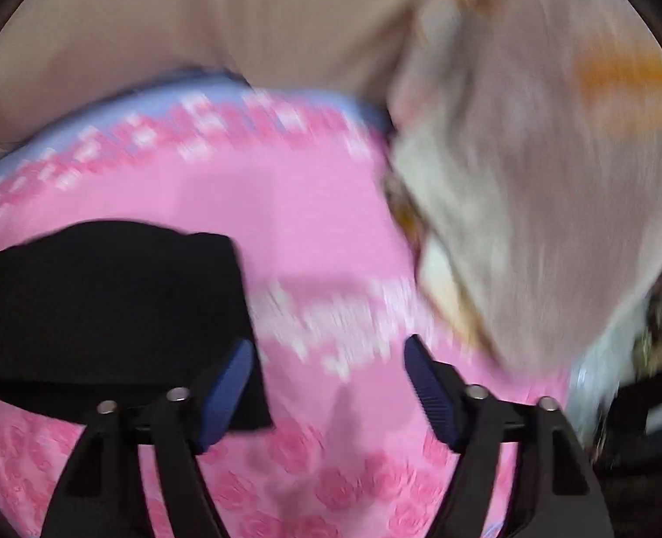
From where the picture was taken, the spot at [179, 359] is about 0.153 m away.
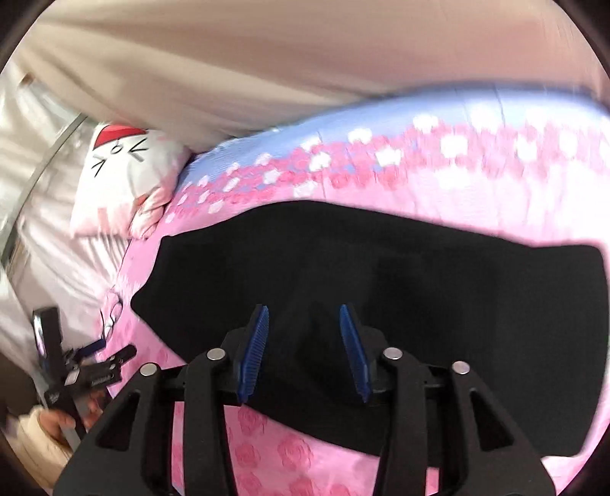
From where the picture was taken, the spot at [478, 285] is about 0.133 m away.
